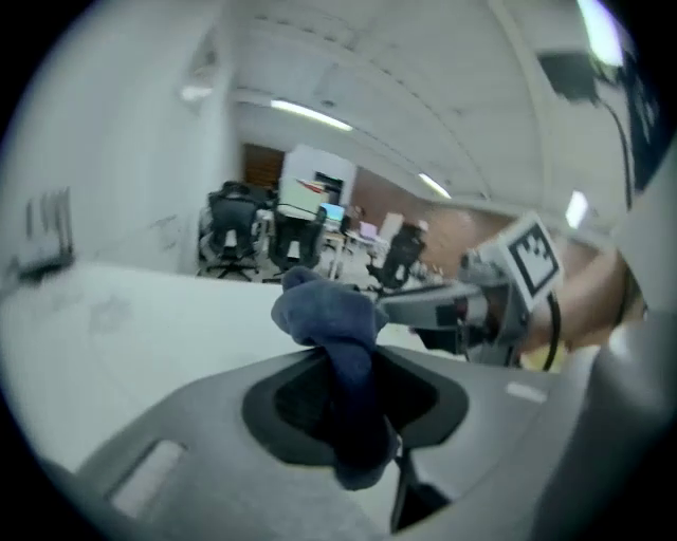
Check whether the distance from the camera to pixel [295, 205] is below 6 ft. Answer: yep
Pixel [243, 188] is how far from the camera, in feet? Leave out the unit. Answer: 4.2
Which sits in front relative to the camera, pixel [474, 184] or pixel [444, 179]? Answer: pixel [474, 184]
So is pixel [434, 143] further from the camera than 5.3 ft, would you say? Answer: yep
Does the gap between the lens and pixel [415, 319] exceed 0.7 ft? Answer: nope
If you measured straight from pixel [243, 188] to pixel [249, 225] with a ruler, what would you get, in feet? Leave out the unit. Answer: 1.2
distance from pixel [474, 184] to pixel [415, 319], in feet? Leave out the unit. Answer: 15.4
